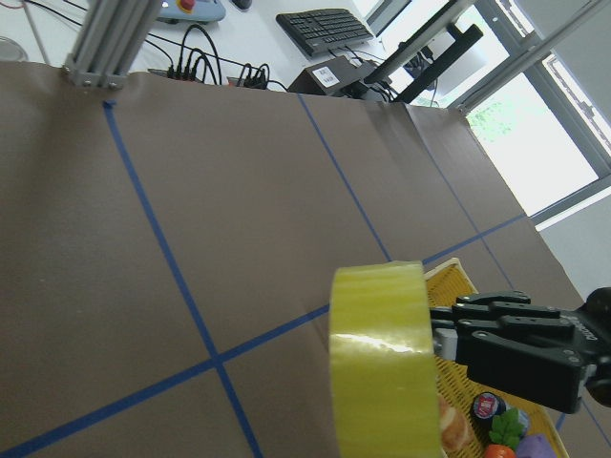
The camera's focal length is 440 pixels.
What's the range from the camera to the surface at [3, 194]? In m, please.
0.427
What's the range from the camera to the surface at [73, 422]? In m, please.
0.372
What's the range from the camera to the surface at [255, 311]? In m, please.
0.547
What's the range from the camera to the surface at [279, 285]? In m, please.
0.591
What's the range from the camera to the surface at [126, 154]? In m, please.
0.541
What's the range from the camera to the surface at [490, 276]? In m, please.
1.001
